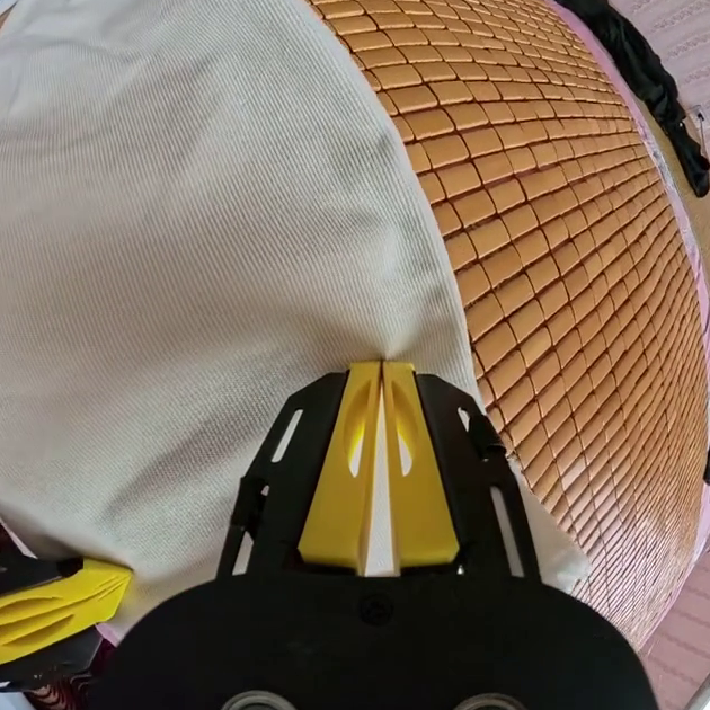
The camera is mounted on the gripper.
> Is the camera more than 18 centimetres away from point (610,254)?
Yes.
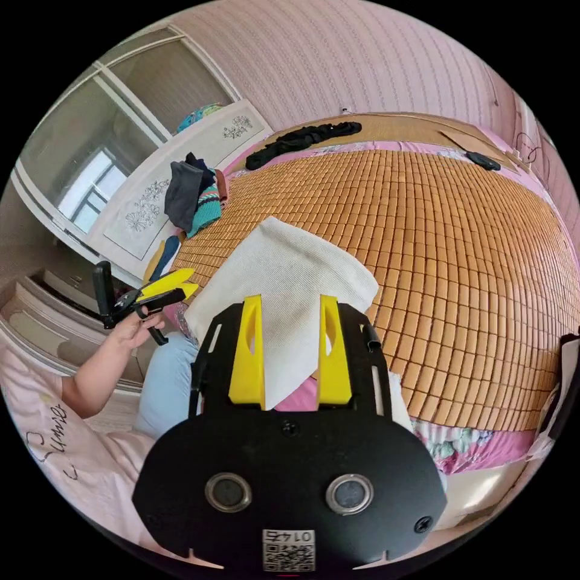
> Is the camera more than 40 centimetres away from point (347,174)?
Yes.
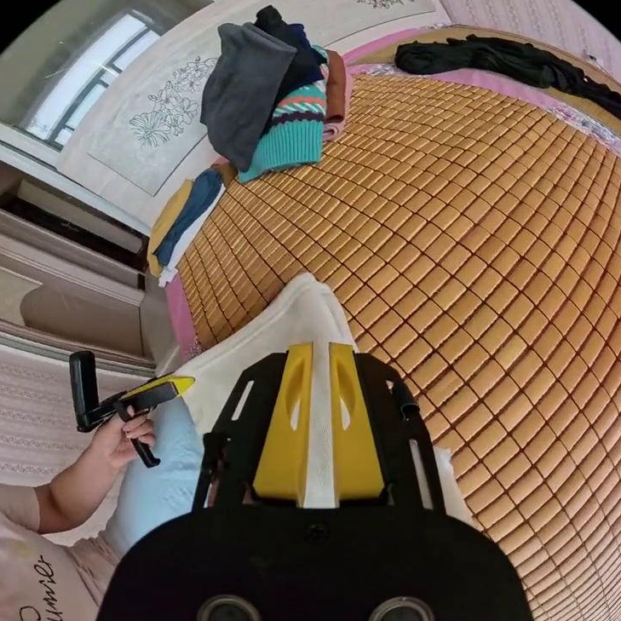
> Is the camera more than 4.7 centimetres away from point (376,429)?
Yes.
